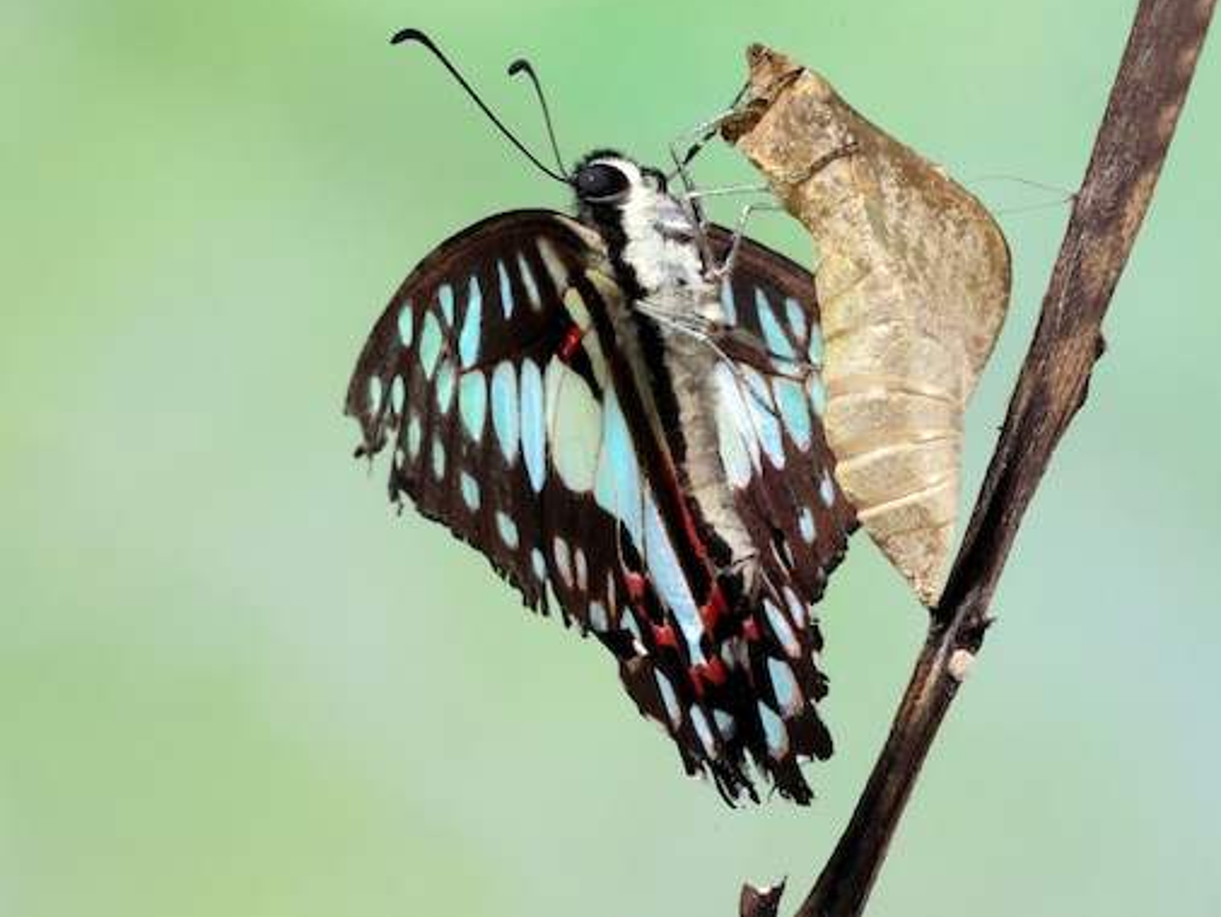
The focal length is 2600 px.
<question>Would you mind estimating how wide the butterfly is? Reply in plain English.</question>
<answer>Maybe 1.0 in.</answer>
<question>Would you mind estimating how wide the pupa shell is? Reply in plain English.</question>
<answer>Maybe 0.4 in.</answer>
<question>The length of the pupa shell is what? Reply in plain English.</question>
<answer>I'd guess 1.1 in.</answer>
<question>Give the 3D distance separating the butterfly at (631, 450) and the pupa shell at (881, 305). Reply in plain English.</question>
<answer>Straight line: 1.4 in.</answer>
